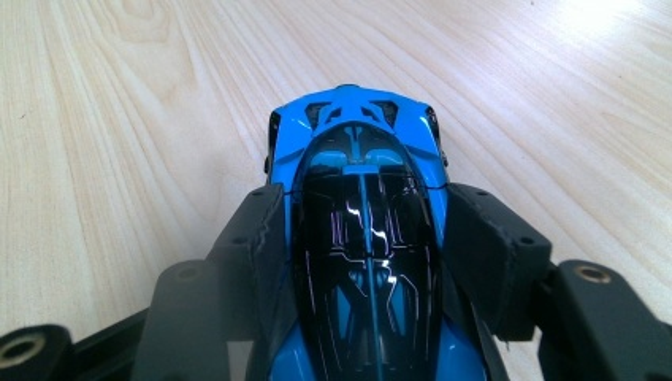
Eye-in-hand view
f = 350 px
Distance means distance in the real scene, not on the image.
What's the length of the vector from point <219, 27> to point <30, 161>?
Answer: 4.9 inches
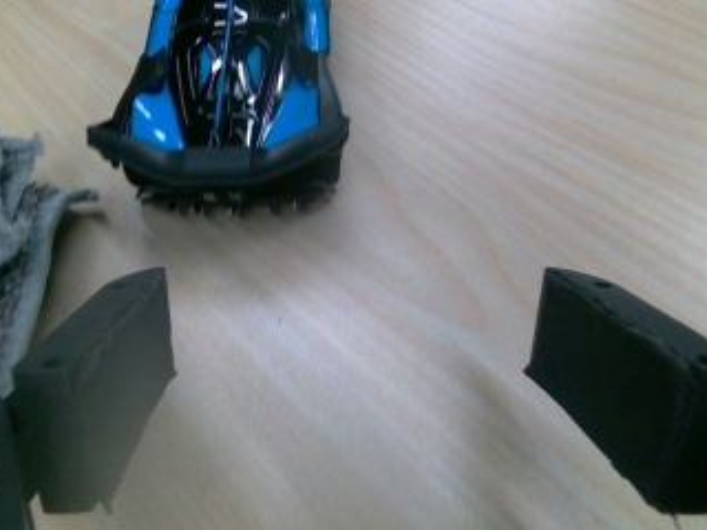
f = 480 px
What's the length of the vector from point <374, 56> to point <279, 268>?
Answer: 4.1 inches
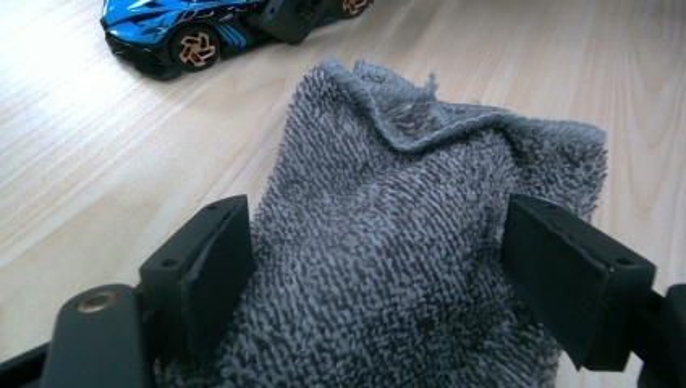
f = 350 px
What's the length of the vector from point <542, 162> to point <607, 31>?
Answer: 6.6 inches
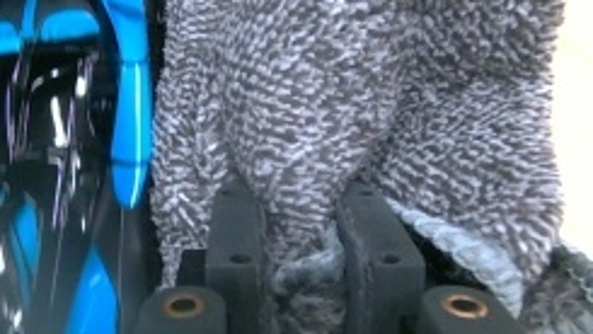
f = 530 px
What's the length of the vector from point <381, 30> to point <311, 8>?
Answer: 0.4 inches
